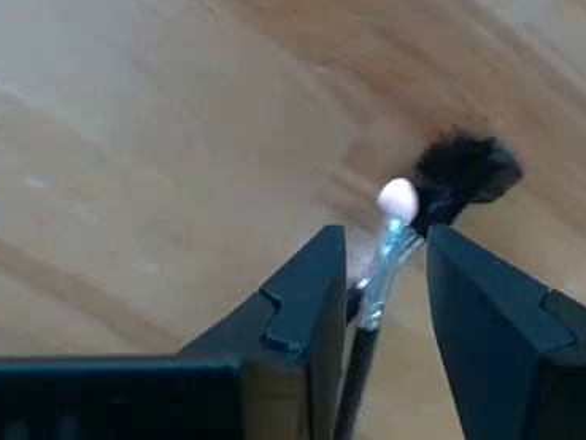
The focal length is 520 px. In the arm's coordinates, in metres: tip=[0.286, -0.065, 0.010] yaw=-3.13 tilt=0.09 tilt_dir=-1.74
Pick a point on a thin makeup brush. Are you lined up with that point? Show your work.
Thin makeup brush: at (386, 234)
Going straight down, the gripper lands at: (383, 206)
Error right in the image: about 0.001 m
Error up in the image: about -0.009 m
Image right, in the arm's axes = (cos(yaw), sin(yaw)) = (cos(-3.13), sin(-3.13)) = (-1.000, -0.012)
Image up, in the arm's axes = (-sin(yaw), cos(yaw)) = (0.012, -1.000)
Move = error right * image right + error up * image up = 0.001 * (-1.000, -0.012) + (-0.009) * (0.012, -1.000) = (-0.001, 0.009) m
New position = tip + move = (0.286, -0.065) + (-0.001, 0.009) = (0.285, -0.056) m
Length of the move = sqrt((-0.001)^2 + 0.009^2) = 0.009 m
Lined up (within 0.02 m)? 0.009 < 0.02, so yes
